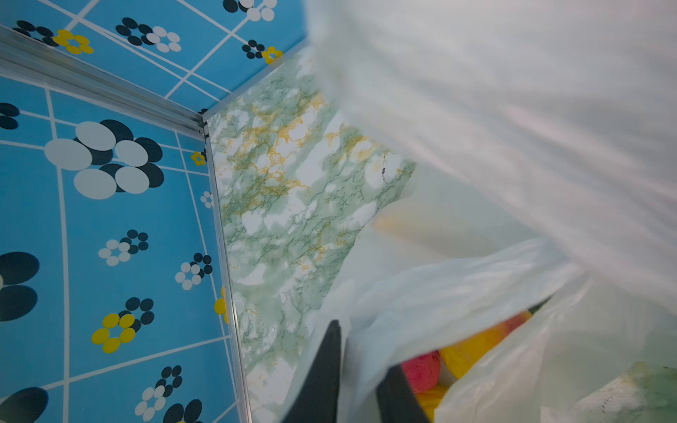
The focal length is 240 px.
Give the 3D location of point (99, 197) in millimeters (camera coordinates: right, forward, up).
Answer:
(-384, 358, -2)

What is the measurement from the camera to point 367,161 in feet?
1.104

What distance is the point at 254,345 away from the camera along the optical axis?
382 mm

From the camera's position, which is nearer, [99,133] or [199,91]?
[99,133]

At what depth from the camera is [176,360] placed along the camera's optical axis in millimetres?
378

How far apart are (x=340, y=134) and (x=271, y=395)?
0.386m

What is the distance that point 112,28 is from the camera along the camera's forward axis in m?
0.338

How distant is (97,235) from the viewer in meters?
0.343

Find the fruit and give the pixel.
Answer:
[421, 369]

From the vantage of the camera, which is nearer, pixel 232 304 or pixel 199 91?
pixel 232 304

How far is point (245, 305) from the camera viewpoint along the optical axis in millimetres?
398

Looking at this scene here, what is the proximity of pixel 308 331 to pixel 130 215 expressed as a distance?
338 mm

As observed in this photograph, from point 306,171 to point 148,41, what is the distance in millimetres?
307

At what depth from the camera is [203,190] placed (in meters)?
0.515

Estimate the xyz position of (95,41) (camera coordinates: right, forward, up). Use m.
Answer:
(-0.379, 0.347, 0.211)

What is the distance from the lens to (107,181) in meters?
0.373

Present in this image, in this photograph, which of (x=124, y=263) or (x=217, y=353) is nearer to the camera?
(x=124, y=263)

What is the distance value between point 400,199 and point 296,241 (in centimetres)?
17.4
